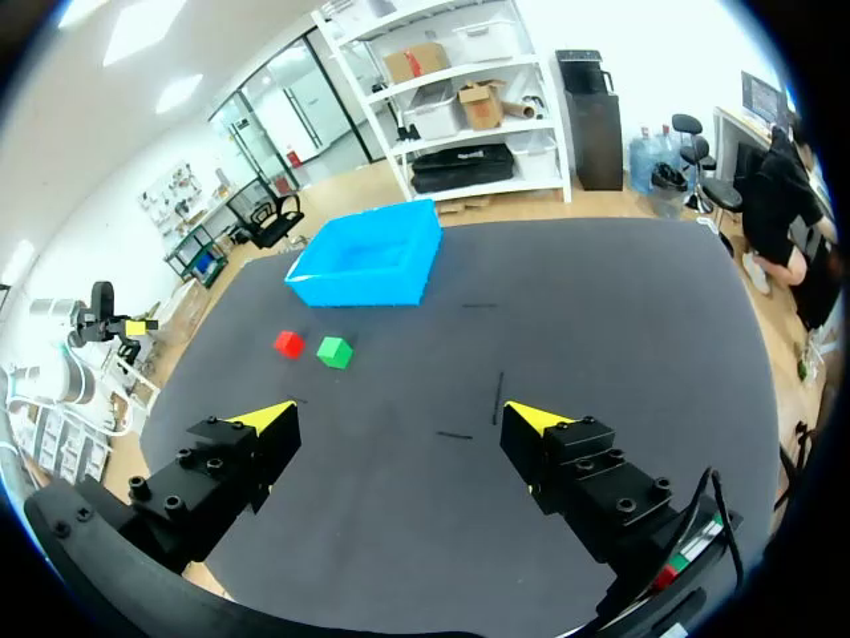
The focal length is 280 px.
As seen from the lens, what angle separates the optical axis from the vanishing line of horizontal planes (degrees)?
Approximately 47°
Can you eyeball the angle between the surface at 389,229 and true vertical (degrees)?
Approximately 5°
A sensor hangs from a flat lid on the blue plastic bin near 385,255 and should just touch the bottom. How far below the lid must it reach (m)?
Approximately 0.070 m
